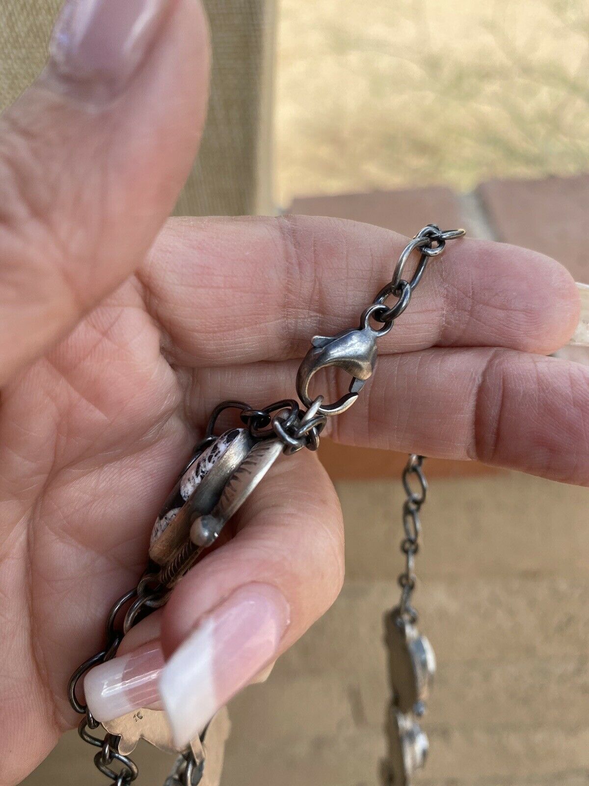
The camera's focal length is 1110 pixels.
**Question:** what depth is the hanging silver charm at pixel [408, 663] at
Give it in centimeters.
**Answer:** 19.1 centimeters

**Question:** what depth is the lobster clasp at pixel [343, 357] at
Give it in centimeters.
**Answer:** 16.5 centimeters

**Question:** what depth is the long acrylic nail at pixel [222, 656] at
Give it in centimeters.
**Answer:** 14.0 centimeters

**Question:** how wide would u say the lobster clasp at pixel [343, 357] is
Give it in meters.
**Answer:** 0.010 meters

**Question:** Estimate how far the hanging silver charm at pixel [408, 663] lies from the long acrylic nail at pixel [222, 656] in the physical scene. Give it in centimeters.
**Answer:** 6.0 centimeters

